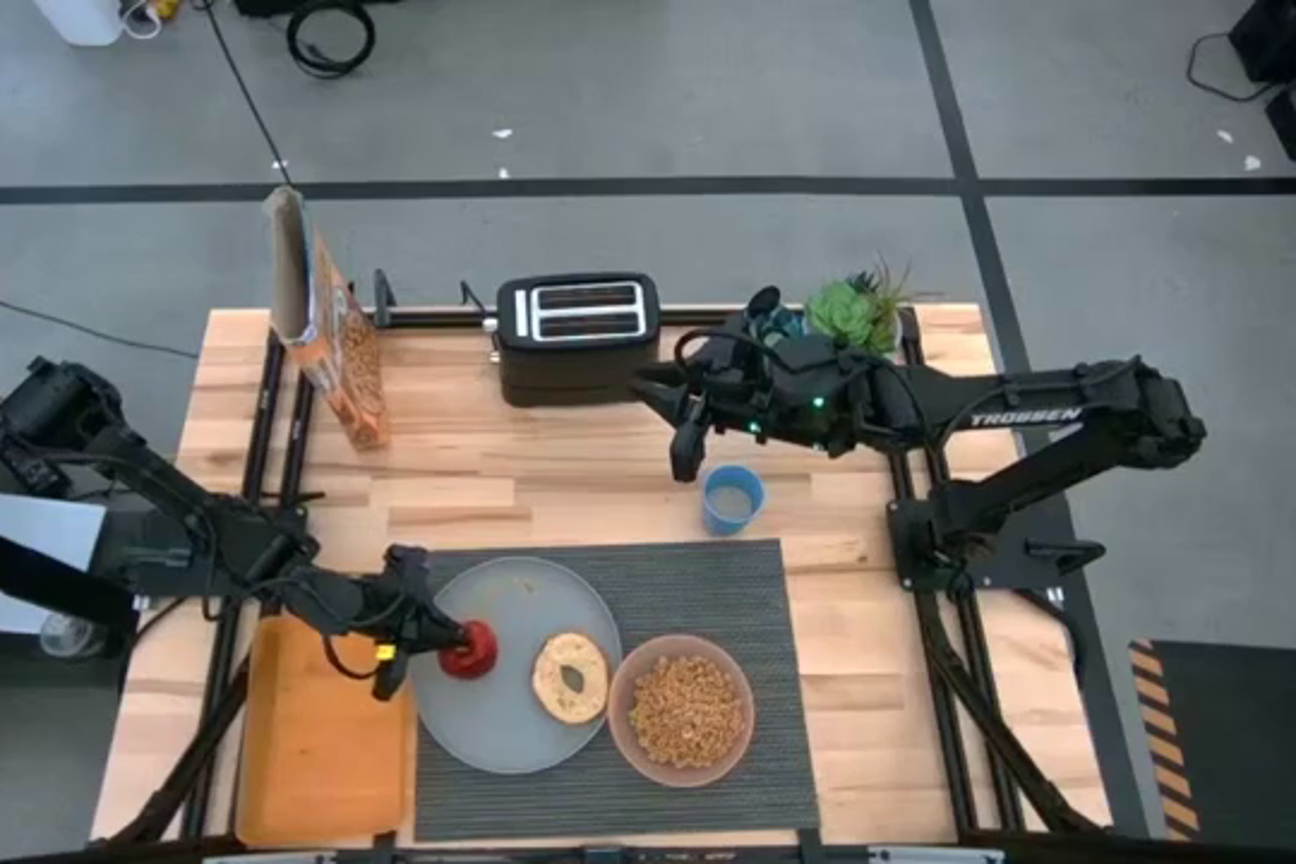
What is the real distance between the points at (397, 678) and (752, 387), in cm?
46.3
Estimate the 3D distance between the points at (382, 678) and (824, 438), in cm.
50.1
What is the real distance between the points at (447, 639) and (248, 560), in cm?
23.2
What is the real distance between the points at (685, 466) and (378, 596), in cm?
37.1
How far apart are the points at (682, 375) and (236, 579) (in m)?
0.509
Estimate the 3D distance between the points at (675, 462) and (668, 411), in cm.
8.0
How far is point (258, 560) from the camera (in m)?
0.795
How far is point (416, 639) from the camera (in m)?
0.839
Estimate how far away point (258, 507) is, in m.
0.937
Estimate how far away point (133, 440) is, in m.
0.715
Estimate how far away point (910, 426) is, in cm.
66.0
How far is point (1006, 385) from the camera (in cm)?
66.9
